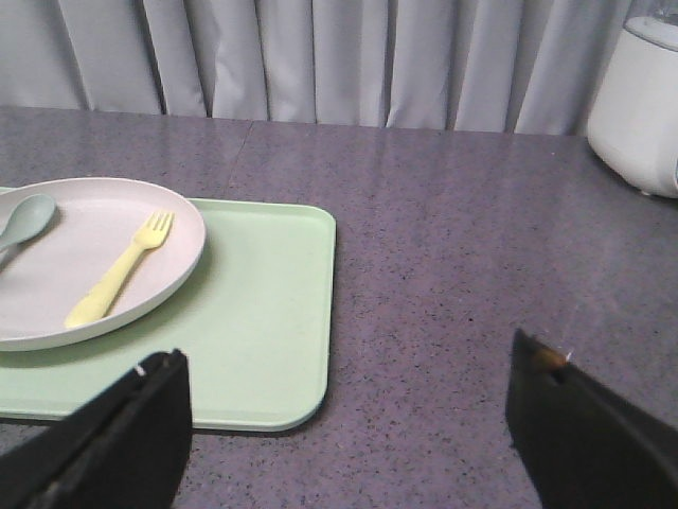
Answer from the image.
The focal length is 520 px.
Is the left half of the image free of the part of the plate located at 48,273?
no

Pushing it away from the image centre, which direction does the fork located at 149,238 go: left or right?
left

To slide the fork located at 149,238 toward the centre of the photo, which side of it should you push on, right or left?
left

